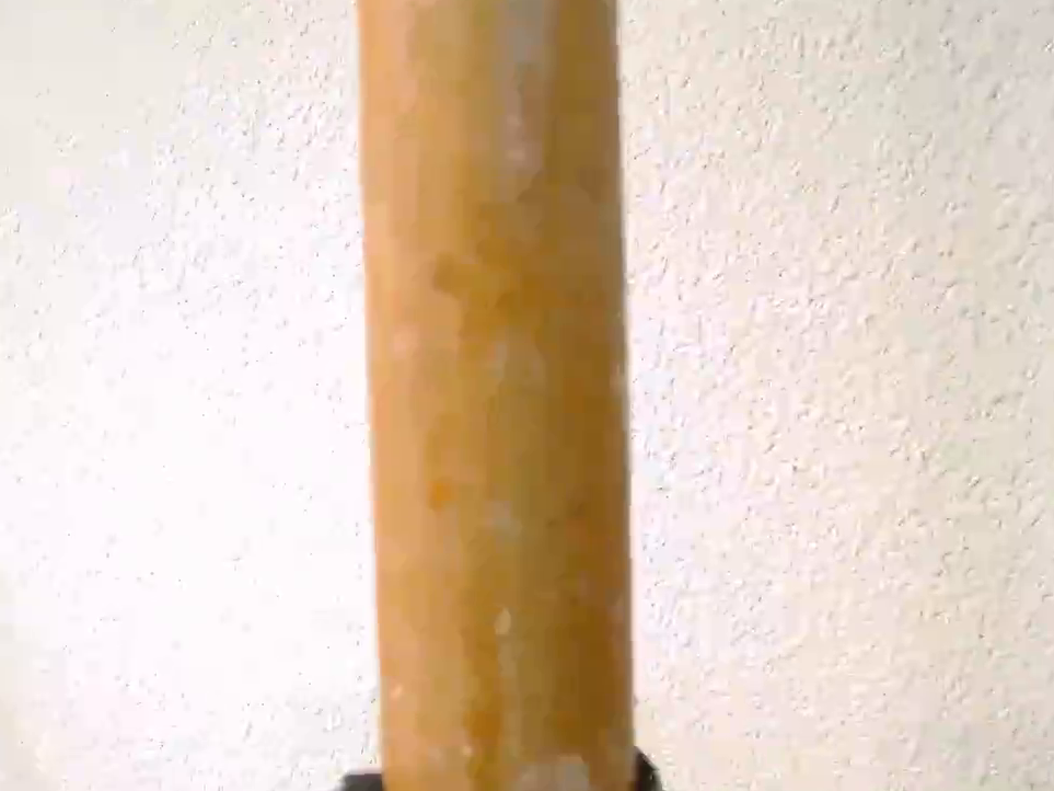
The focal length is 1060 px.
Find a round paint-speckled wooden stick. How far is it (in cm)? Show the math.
Pixel: (494, 192)
Opposite edges: (366, 403), (627, 394)
Size in the image = sqrt((627 - 366)**2 + (403 - 394)**2) = 261 px
Actual size ~ 2.3 cm
Distance from the camera = focal length * actual size / size in the image = 1060 * 2.3 / 261 = 9.3 cm
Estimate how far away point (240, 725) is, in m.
0.559
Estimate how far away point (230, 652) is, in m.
0.551
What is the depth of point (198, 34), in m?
0.477
